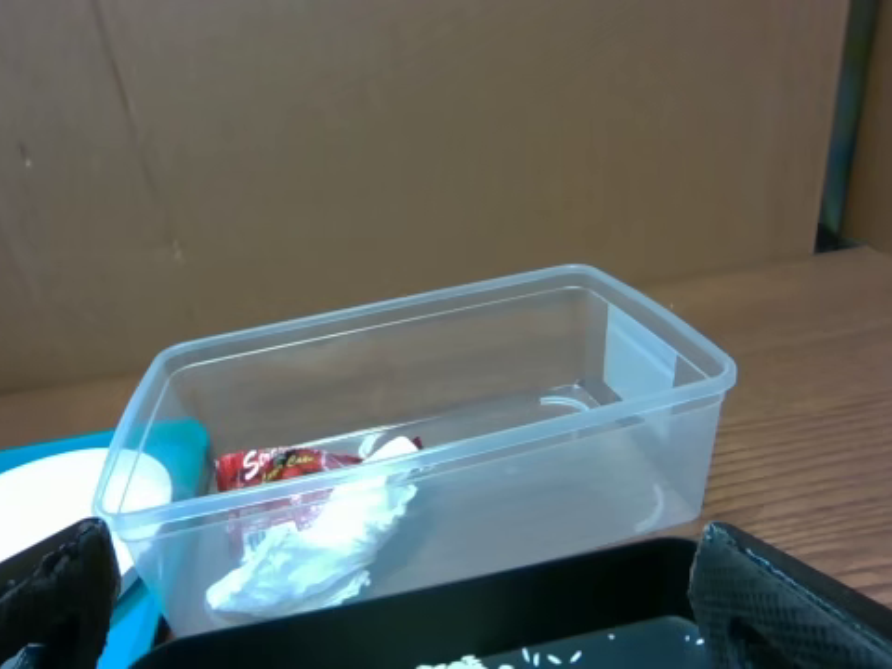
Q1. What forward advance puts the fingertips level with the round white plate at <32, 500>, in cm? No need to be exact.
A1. Something like 26 centimeters.

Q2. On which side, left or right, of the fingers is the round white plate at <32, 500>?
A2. That's left.

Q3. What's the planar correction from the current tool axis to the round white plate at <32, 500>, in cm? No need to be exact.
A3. It's 26 centimeters left and 21 centimeters down in the gripper's frame.

